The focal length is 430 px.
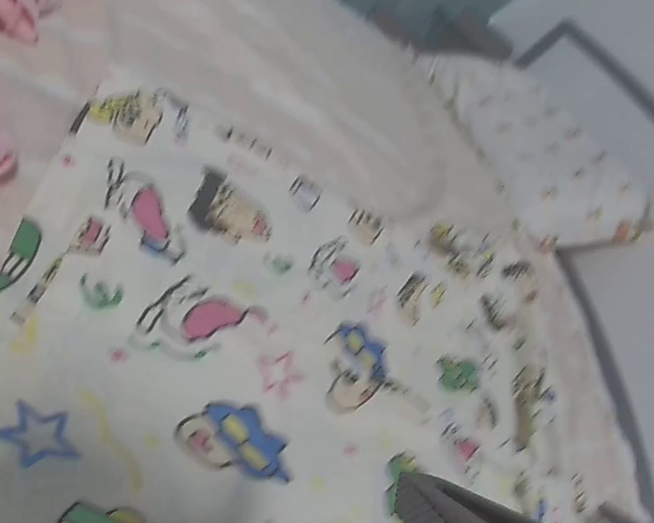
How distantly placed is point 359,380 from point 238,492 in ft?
0.393

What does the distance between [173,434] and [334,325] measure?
141 millimetres

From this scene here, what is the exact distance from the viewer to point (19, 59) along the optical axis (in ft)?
0.686

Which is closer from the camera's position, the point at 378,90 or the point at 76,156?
the point at 76,156

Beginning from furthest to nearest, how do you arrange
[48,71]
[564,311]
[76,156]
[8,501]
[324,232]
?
[564,311] > [324,232] > [48,71] > [76,156] > [8,501]

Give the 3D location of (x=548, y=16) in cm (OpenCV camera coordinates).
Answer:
(80.0, -81.2, 136.8)

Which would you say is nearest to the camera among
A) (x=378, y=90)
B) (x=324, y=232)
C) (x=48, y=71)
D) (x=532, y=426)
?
(x=48, y=71)

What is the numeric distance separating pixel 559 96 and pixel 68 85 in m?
1.367

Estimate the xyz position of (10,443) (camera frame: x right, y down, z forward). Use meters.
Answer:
(-0.094, 0.058, 0.103)

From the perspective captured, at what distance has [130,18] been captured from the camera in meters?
0.325

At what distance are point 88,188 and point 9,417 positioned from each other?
0.378ft

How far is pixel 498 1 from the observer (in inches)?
60.56

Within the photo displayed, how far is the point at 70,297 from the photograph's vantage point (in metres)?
0.151

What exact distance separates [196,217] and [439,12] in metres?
1.705

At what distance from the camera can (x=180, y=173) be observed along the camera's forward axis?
0.233m

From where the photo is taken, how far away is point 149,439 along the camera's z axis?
142 millimetres

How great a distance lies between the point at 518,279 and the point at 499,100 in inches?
30.10

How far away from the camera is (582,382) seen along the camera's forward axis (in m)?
0.721

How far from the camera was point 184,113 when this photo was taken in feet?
0.885

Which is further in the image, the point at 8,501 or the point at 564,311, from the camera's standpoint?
the point at 564,311

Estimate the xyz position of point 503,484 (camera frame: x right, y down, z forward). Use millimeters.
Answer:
(148, 170, 323)

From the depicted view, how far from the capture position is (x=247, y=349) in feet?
0.688

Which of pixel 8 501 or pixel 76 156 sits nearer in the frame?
pixel 8 501
